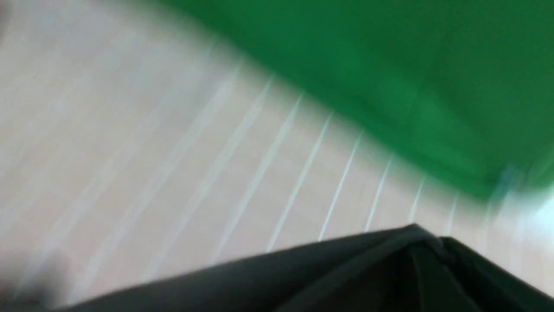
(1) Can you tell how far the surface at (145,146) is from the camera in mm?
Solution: 470 mm or so.
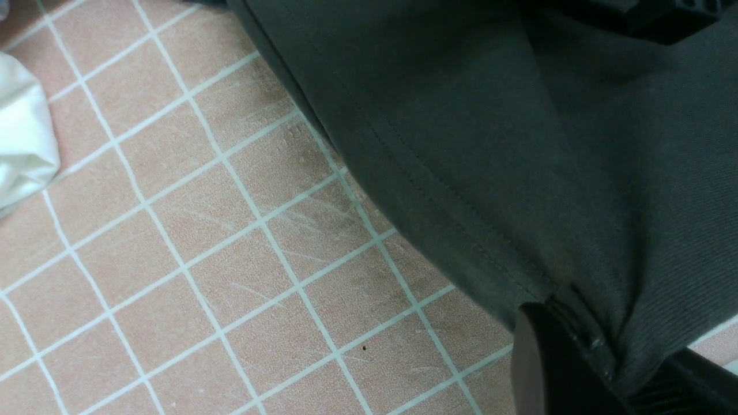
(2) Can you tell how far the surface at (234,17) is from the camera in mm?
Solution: 280 mm or so.
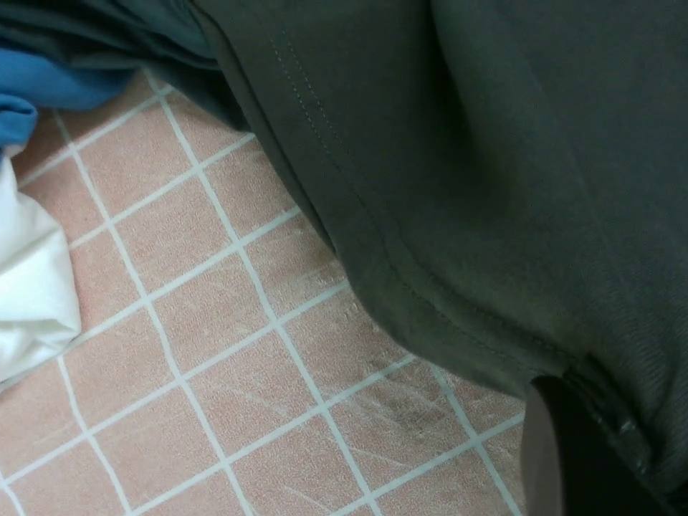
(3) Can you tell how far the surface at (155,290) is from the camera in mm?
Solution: 287 mm or so.
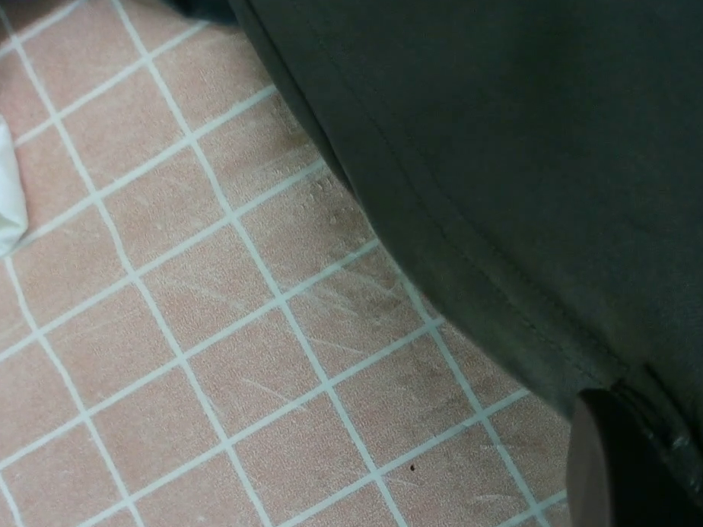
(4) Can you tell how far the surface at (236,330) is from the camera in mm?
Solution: 284 mm or so.
